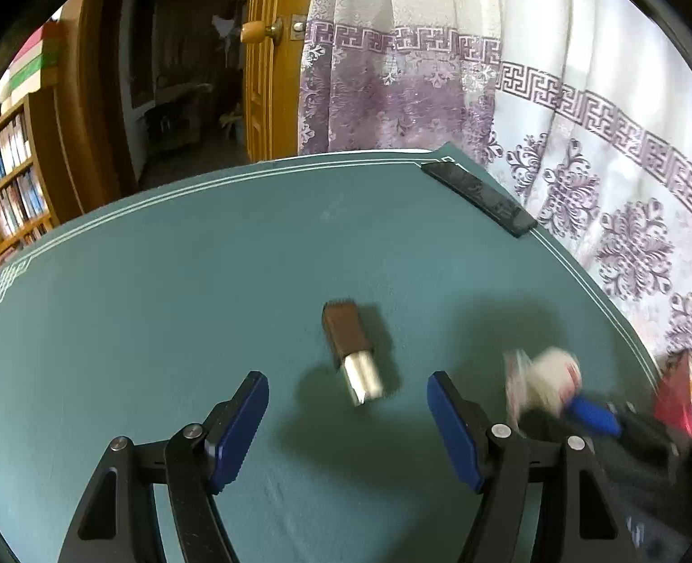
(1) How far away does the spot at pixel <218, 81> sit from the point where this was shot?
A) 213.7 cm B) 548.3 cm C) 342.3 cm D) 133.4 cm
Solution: A
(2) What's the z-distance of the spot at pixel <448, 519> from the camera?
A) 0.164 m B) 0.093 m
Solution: B
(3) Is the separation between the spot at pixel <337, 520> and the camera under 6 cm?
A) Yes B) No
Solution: B
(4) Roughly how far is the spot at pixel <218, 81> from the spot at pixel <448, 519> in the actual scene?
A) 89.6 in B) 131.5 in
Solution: B
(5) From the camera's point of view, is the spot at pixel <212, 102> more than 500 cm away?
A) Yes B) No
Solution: B
